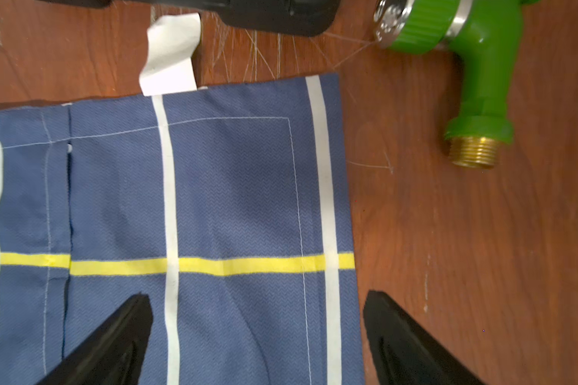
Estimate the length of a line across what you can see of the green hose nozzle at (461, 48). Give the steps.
Actual size ≈ 7.5 cm
Opposite edges: (376, 24), (514, 63)
Size in pixels = sqrt((514 - 376)^2 + (63 - 24)^2) = 143 px
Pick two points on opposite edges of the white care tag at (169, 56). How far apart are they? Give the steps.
Actual size ≈ 5.5 cm
Opposite edges: (167, 93), (173, 15)
Size in pixels = sqrt((173 - 167)^2 + (93 - 15)^2) = 78 px
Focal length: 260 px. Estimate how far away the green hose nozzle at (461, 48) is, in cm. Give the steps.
Distance from the camera = focal length * actual size / size in pixels = 260 * 7.5 / 143 = 13.6 cm
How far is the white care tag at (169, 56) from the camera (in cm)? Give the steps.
Distance from the camera = focal length * actual size / size in pixels = 260 * 5.5 / 78 = 18.3 cm
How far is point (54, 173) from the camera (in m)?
0.192
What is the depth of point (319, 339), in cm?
15.7
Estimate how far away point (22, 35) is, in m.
0.209
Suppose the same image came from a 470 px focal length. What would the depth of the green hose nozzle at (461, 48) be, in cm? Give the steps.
Distance from the camera = focal length * actual size / size in pixels = 470 * 7.5 / 143 = 24.7 cm
